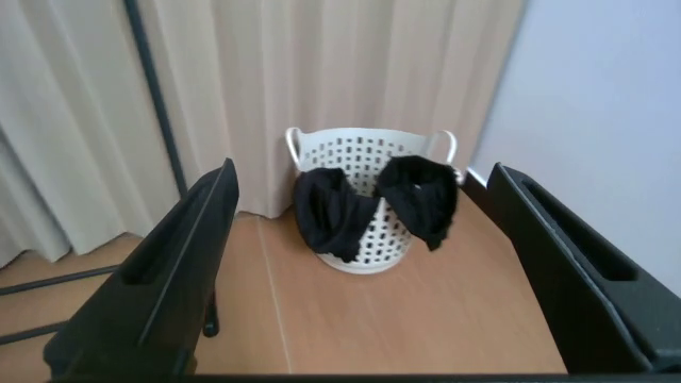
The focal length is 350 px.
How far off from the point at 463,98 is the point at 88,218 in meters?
1.241

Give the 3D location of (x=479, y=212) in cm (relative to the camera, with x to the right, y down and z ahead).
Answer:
(55.3, 8.1, 135.7)

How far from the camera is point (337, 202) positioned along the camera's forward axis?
840 mm

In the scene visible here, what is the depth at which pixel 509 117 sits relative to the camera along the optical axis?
3.786 ft

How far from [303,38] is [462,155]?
753 millimetres

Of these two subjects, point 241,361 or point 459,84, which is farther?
point 459,84

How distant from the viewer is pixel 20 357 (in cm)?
81.5

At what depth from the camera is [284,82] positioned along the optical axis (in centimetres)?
97.7

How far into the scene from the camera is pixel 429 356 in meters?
0.873

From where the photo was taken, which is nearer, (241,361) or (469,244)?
(241,361)

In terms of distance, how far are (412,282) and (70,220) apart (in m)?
1.010

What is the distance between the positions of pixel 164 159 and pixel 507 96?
111.6 centimetres

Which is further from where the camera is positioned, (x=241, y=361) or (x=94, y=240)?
(x=94, y=240)

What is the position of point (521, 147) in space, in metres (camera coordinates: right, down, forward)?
(0.600, -0.146, 1.126)

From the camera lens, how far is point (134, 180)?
96.6 cm

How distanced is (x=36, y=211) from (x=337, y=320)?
2.854ft

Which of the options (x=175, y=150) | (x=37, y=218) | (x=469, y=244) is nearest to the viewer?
(x=175, y=150)

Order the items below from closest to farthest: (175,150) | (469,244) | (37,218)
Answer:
(175,150) → (37,218) → (469,244)

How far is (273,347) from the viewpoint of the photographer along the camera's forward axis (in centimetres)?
87.3

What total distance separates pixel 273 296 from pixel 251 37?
0.700 m

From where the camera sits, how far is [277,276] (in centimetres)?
105.5

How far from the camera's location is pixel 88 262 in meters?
1.040

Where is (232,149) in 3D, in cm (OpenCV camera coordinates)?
(-33.7, -13.4, 109.1)
